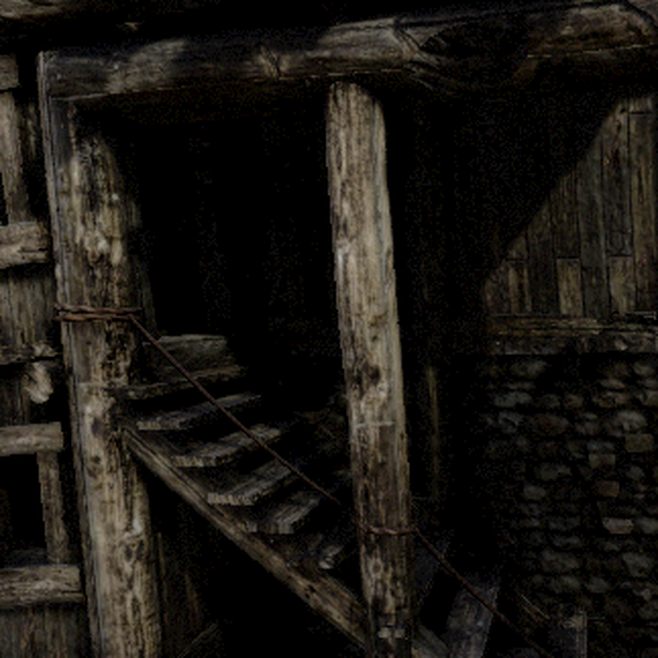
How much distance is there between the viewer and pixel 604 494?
5.97 metres

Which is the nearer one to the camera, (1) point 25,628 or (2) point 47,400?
(2) point 47,400

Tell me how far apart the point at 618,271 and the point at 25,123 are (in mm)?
5175

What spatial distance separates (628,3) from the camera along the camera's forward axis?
3.87 metres

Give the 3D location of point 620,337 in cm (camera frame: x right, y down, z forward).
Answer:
(265, 8, 557)

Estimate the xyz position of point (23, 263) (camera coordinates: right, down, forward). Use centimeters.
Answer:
(-236, -47, 582)

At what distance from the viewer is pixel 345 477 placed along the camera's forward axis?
5.97 m

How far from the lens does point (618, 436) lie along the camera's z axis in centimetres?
597

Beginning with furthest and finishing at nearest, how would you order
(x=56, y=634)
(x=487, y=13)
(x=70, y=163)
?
1. (x=56, y=634)
2. (x=70, y=163)
3. (x=487, y=13)

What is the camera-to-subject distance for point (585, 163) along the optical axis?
6.03 metres

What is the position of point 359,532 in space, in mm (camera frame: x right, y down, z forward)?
(245, 1499, 4644)

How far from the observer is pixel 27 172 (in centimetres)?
582

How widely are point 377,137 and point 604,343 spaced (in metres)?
2.76

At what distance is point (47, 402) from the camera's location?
5898mm

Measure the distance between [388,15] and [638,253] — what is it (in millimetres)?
3164

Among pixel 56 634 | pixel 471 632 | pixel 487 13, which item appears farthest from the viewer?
pixel 56 634

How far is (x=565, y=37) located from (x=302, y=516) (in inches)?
146

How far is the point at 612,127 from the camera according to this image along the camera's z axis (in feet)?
19.5

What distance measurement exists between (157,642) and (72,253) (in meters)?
3.20

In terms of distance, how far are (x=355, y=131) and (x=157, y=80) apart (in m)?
1.47

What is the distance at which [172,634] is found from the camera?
19.2 ft

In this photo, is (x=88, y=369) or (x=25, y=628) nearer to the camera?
(x=88, y=369)
